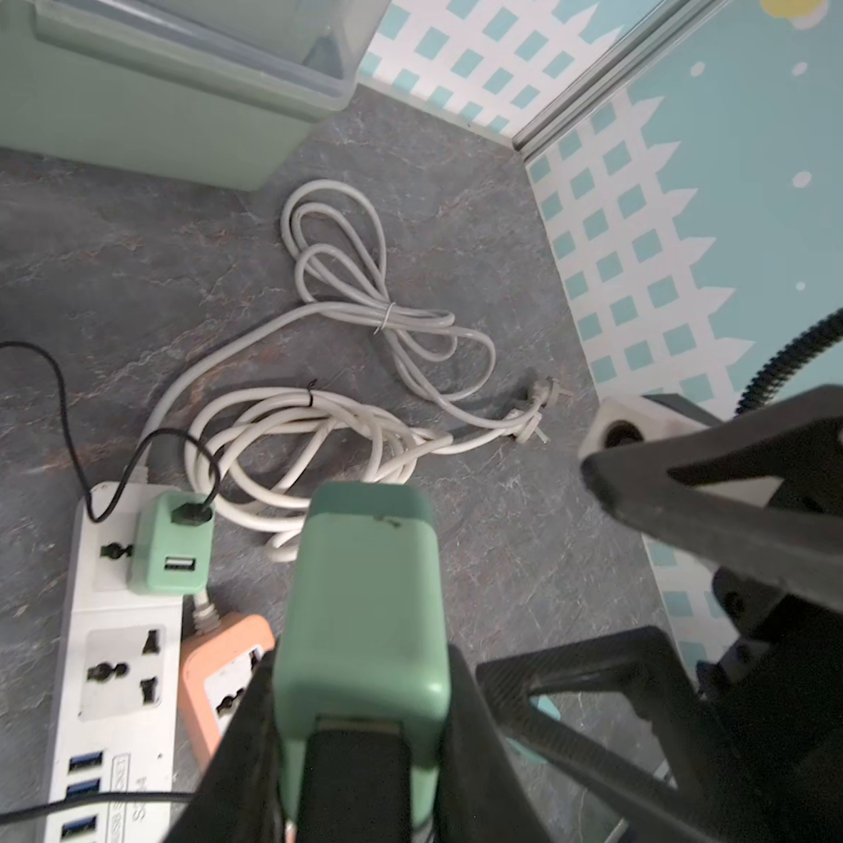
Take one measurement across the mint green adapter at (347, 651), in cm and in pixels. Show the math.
Physical size ≈ 2.5 cm
Opposite edges: (277, 647), (447, 658)
Apparent size = √((447 − 277)² + (658 − 647)²) = 170 px
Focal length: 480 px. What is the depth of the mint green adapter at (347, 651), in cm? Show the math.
Depth = focal length × physical size ÷ apparent size = 480 × 2.5 ÷ 170 = 7.1 cm
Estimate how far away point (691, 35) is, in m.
0.566
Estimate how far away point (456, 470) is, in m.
0.426
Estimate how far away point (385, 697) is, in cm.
6.7
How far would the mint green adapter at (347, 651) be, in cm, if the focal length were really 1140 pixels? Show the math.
Depth = focal length × physical size ÷ apparent size = 1140 × 2.5 ÷ 170 = 16.8 cm
